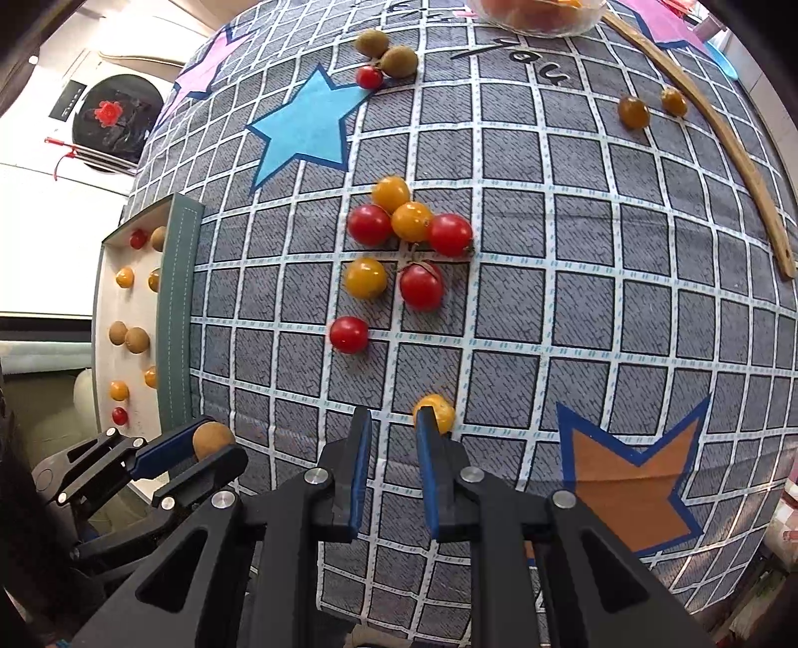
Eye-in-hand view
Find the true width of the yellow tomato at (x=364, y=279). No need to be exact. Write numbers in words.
Two centimetres.
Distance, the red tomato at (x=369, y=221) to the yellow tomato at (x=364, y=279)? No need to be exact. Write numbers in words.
Three centimetres.
